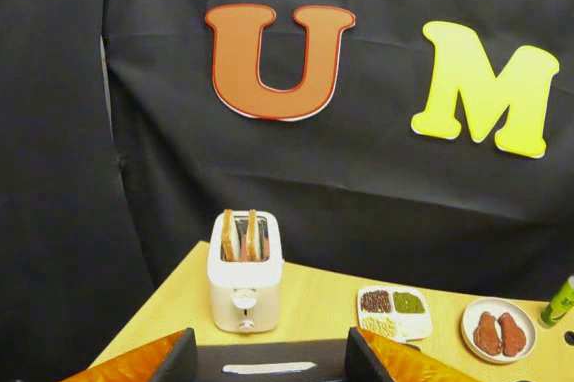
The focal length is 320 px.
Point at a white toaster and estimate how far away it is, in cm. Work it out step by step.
Pixel: (243, 279)
Endpoints: (208, 272), (282, 272)
Size in pixels = 282 − 208 = 74 px
Actual size ≈ 10.6 cm
Depth = focal length × actual size / size in pixels = 320 × 10.6 / 74 = 45.8 cm
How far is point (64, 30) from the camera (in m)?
0.467
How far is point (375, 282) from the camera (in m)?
0.648
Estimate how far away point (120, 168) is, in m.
0.745
